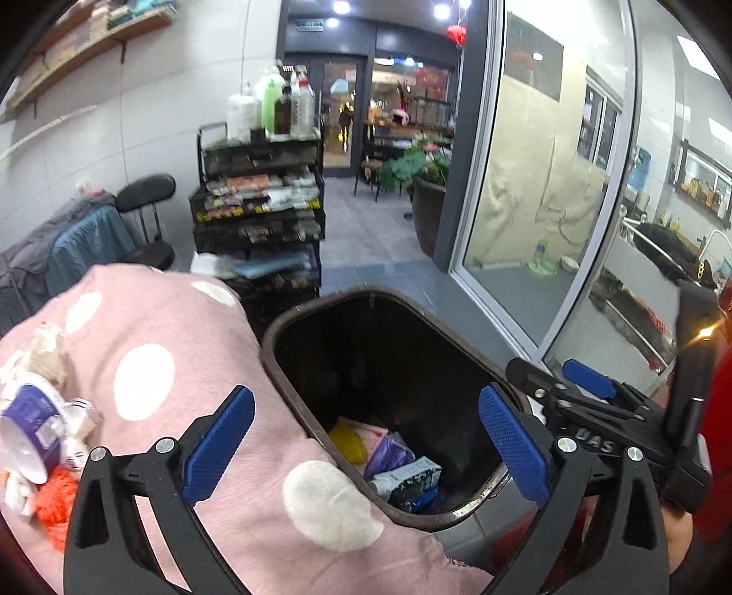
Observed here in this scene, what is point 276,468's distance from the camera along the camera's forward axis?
0.15m

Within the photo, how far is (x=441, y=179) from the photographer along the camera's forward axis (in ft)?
6.23

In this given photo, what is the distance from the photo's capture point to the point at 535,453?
0.206ft

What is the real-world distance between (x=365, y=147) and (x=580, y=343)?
361.4 cm

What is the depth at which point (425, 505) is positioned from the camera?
1.264ft

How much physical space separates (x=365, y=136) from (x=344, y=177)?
0.74 m

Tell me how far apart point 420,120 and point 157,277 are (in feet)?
14.53

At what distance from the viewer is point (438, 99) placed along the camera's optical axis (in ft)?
11.37

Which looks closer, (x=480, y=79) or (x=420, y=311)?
(x=420, y=311)

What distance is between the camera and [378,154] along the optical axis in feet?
11.21

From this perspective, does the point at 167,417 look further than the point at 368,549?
Yes

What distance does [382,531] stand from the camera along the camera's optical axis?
0.14 m

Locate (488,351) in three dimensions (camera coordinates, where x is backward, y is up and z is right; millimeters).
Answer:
(-1202, -203, 561)

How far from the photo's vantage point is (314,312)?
357 mm

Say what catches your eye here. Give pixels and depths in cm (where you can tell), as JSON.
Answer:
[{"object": "orange mesh", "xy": [53, 499]}, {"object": "white-and-purple cup", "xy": [30, 426]}, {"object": "black wire rack", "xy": [259, 215]}, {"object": "black chair", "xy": [147, 220], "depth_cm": 92.2}, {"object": "dark brown trash bin", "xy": [293, 321], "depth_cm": 33.8}, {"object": "pink polka-dot cover", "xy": [151, 330], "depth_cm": 20.8}]

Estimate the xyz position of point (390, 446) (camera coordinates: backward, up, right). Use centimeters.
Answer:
(-44.5, -24.1, 4.1)

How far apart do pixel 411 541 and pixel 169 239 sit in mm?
1439

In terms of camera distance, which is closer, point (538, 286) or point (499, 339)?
point (499, 339)
